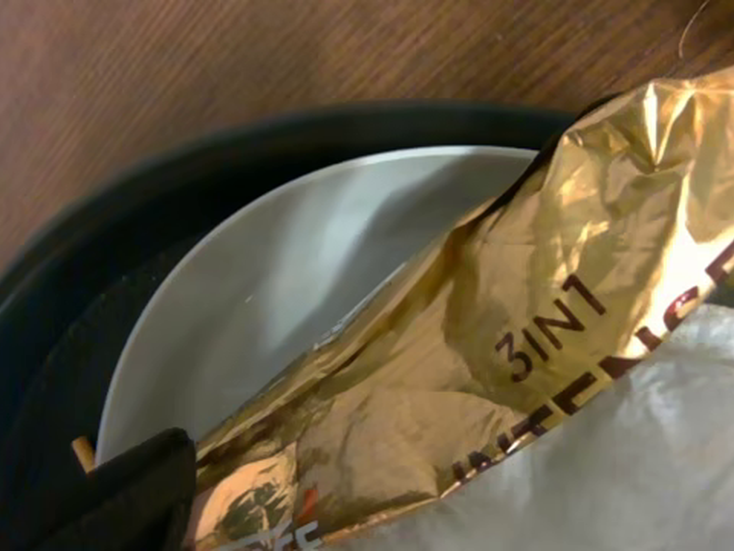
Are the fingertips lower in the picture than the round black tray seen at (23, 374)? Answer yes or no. Yes.
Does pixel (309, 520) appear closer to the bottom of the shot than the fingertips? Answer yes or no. Yes.
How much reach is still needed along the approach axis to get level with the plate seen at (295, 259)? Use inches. 1.4
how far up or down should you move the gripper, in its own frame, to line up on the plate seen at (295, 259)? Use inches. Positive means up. 1.0
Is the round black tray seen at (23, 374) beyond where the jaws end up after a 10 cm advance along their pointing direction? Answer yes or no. No.
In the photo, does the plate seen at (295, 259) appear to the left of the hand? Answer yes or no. Yes.
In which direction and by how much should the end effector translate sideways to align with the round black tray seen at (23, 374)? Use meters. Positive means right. -0.130
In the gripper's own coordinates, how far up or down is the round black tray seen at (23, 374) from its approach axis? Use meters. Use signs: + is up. -0.028
